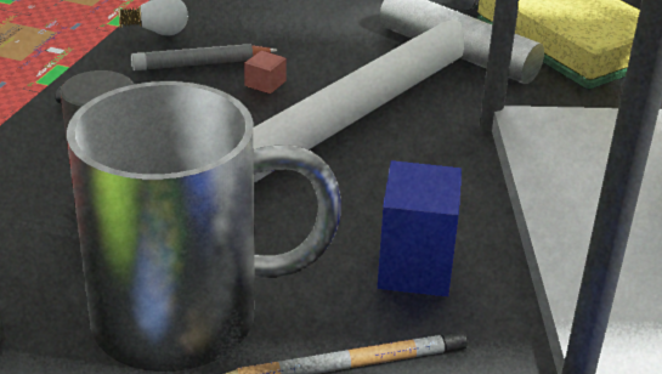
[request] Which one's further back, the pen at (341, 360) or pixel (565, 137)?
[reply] pixel (565, 137)
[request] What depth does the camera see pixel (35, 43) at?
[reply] 263.3 cm
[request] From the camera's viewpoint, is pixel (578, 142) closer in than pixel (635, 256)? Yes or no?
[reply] no
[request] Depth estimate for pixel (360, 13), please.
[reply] 71.6 cm
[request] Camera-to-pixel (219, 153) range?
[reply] 44.8 cm
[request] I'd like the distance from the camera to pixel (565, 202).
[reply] 52.0 cm
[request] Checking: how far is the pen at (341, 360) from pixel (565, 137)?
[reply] 20.8 cm
